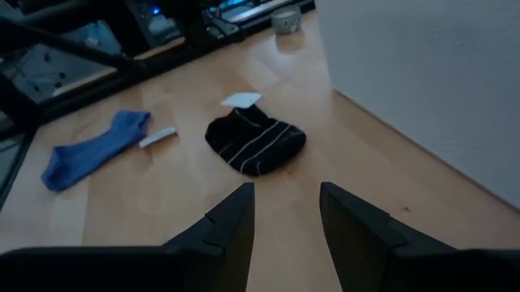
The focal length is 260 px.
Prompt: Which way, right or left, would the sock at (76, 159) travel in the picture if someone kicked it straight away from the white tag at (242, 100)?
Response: Left.

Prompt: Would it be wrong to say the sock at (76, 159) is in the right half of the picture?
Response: Yes.

